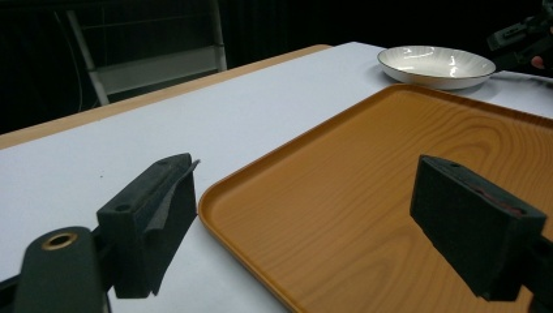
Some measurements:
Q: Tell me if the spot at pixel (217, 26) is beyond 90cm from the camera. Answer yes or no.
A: Yes
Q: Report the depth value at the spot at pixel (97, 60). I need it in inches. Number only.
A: 57.0
